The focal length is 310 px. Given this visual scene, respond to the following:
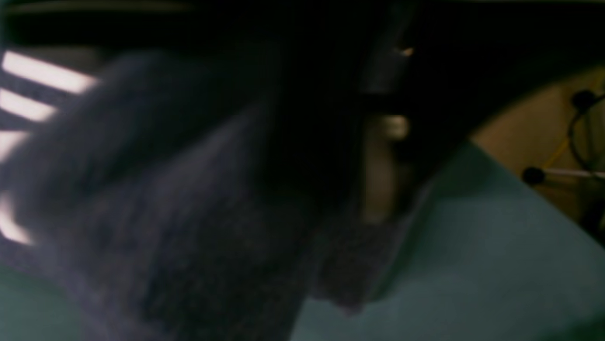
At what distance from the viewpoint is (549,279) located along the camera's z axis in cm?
24.1

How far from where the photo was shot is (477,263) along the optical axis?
220 millimetres

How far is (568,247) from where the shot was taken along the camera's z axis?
24.5 cm

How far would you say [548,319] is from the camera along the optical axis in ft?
0.803

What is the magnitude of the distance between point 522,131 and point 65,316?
1.443 meters

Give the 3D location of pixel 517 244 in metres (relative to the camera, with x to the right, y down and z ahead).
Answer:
(0.165, 0.057, 0.229)

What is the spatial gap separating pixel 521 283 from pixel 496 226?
56 millimetres

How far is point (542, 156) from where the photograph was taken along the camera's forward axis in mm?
1221

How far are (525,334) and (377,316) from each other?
140mm

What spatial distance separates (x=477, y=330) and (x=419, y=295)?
0.063 meters

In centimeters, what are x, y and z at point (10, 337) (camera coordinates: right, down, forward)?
(-13.2, 7.5, 14.9)

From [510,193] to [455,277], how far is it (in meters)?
0.076

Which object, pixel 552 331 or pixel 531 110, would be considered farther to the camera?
pixel 531 110

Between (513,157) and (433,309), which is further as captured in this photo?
(513,157)

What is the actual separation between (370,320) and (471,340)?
89mm

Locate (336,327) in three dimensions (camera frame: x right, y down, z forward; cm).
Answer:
(2.1, 9.9, 19.4)

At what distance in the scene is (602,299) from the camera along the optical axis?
262 millimetres

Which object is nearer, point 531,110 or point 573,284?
point 573,284

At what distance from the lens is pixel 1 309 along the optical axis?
0.147 metres

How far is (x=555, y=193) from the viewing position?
46.00 inches

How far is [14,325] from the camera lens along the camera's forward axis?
149 mm
